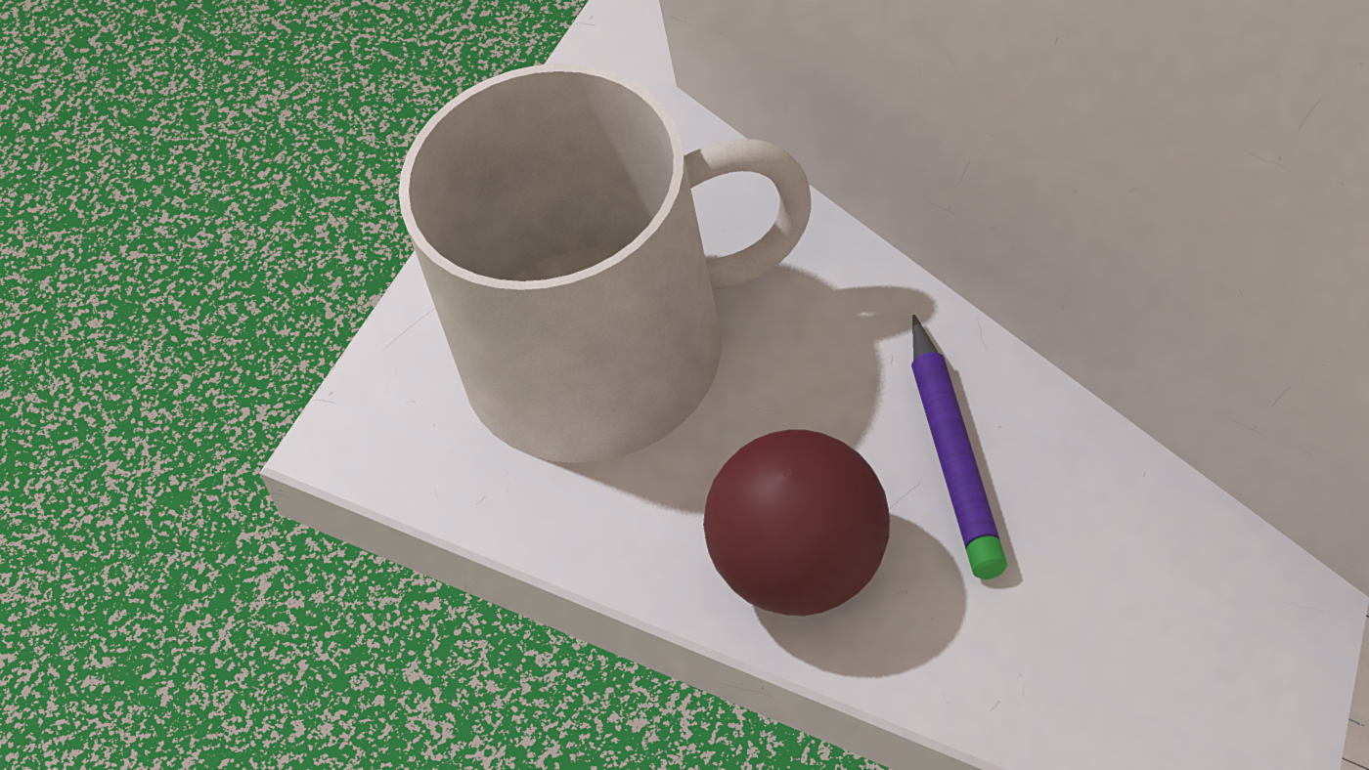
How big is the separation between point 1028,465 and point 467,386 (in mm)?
179

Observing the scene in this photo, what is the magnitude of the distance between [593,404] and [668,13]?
154 mm

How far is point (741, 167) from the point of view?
78.6 centimetres

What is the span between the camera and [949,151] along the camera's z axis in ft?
2.57

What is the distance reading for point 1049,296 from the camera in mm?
793

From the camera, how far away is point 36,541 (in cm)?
167.8

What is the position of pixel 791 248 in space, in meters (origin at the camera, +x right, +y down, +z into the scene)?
(0.034, -0.044, 0.824)

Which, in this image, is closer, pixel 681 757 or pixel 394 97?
pixel 681 757

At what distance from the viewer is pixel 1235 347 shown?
2.381 ft

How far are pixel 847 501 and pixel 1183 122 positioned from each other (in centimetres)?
15.1

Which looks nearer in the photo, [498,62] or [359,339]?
[359,339]

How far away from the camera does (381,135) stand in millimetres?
1838

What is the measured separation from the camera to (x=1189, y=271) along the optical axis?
0.72m

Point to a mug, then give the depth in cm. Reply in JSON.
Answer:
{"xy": [567, 210], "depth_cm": 85.2}

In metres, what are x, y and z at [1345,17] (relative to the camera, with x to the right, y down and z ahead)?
(0.150, -0.084, 0.589)

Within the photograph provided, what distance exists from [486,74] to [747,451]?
113.5 cm

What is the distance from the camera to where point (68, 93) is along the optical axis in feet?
6.24

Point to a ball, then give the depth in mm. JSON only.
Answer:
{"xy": [796, 522], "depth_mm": 742}

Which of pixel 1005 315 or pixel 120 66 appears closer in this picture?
pixel 1005 315
